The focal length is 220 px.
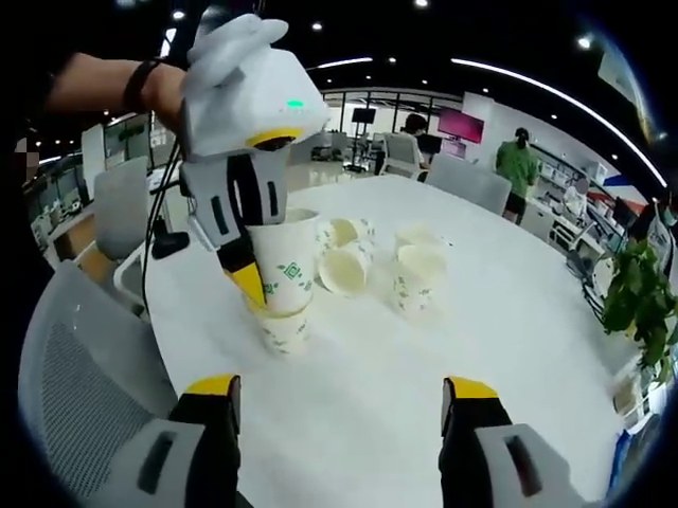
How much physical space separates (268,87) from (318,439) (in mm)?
265

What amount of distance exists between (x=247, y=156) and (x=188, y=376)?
9.53 inches

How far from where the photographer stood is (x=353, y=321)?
29.4 cm

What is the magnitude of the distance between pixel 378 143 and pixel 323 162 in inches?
54.36

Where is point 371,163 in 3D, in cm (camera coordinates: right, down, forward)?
(68.0, -237.6, 440.1)

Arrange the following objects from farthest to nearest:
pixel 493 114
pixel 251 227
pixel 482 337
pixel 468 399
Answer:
pixel 493 114
pixel 482 337
pixel 251 227
pixel 468 399

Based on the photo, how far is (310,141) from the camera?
4.321m

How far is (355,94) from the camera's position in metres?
4.329

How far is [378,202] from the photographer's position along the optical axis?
68.5 centimetres

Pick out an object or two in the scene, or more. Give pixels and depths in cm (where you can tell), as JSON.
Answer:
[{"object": "potted plant", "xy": [641, 297]}, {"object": "cup", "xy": [289, 254], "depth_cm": 16.6}, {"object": "grey mesh chair", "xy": [75, 349]}, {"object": "white table", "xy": [509, 349], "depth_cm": 25.7}]

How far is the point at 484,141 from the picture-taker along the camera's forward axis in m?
3.118

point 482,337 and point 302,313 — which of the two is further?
point 482,337

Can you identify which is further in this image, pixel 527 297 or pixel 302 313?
pixel 527 297

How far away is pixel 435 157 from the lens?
38.50 inches

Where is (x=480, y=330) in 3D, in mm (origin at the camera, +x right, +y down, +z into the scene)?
(219, 91, 289)

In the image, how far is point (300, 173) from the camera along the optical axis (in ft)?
12.650

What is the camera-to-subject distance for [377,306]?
319 mm
